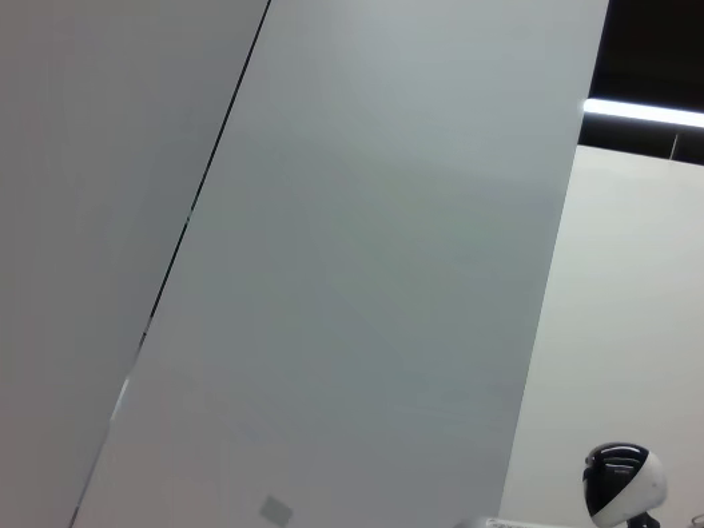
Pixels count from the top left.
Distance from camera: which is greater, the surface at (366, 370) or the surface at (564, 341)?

the surface at (564, 341)

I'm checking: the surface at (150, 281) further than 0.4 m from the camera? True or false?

true

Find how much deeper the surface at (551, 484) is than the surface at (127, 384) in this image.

1.857 m

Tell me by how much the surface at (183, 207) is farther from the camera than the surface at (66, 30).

0.244 m

